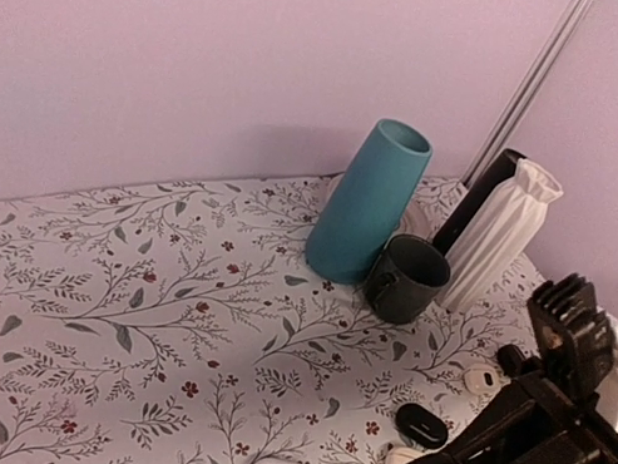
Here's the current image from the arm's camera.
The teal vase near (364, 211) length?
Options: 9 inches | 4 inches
9 inches
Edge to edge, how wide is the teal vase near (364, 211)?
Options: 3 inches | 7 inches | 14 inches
3 inches
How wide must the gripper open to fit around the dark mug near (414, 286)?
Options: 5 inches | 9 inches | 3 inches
3 inches
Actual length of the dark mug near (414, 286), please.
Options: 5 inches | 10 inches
5 inches
